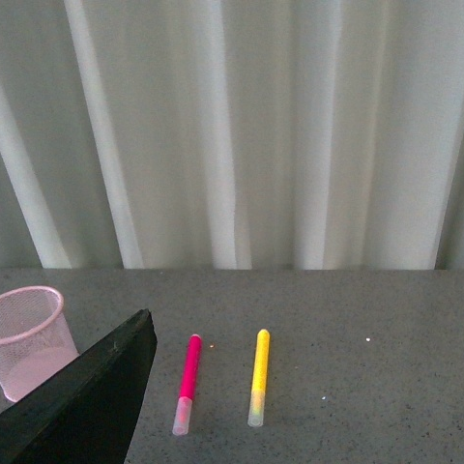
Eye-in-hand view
Do you need to move left to be aligned with the cup at pixel x=16, y=311? yes
Relative to where the hand is now, is the pink pen at pixel x=188, y=384 left or right? left
For the hand to aim right at the pink pen at pixel x=188, y=384, up or down according to its camera? down
How far to go forward till I'm level with the pink pen at pixel x=188, y=384? 0.208 metres
how far forward along the tool axis is the cup at pixel x=16, y=311 relative to the finger tips 0.241 metres
